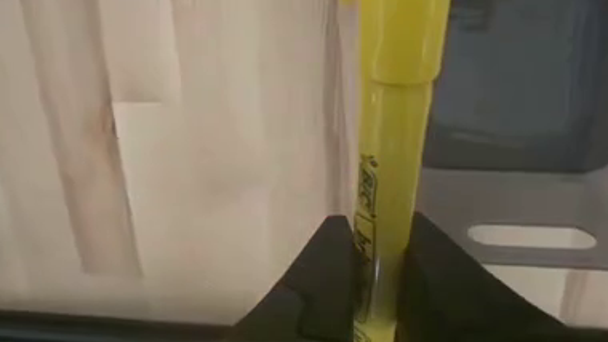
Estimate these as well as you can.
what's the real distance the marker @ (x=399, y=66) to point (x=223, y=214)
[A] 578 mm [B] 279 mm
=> B
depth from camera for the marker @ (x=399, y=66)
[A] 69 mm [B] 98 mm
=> A
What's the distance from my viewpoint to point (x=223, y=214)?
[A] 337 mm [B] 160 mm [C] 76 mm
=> A
